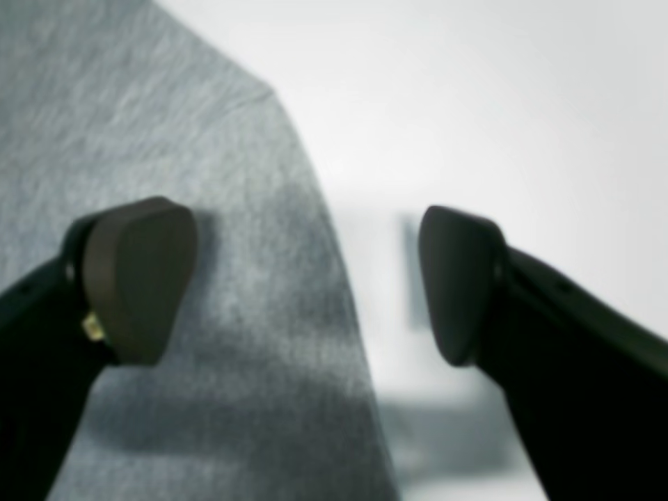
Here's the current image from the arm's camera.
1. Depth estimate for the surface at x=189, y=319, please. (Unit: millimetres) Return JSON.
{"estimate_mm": 140}
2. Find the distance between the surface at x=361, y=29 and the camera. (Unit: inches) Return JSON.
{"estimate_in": 6.1}
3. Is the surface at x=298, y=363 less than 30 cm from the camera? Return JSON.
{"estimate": true}
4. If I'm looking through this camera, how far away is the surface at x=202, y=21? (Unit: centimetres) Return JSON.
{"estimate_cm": 15.4}
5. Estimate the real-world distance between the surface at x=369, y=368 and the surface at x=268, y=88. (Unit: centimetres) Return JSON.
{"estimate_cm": 11.5}
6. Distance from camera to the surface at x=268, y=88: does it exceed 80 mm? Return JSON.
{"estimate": true}
